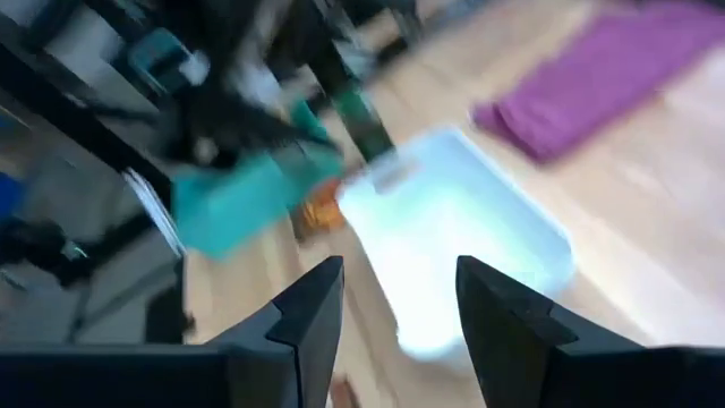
Question: fingertips to the white plastic bin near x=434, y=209, forward component along the tool axis only? A rough figure will do. Don't use digits.
Answer: twenty-nine centimetres

Question: Left of the end effector or right of it, where's the white plastic bin?
Answer: right

